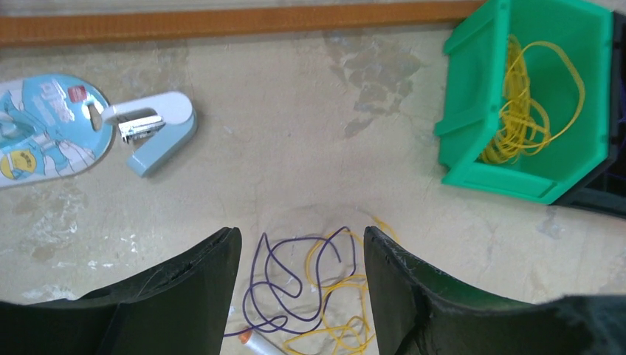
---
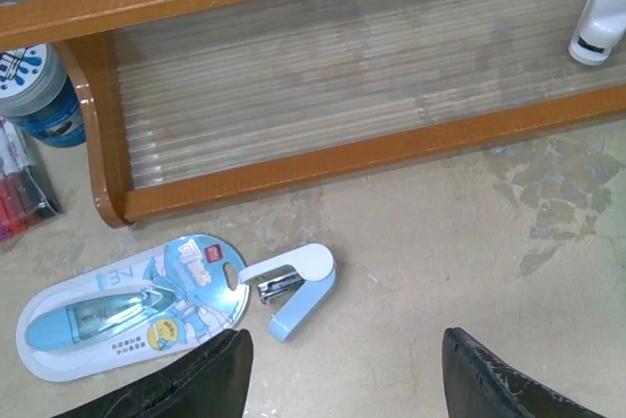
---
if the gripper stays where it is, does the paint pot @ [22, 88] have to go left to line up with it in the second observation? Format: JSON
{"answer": false}
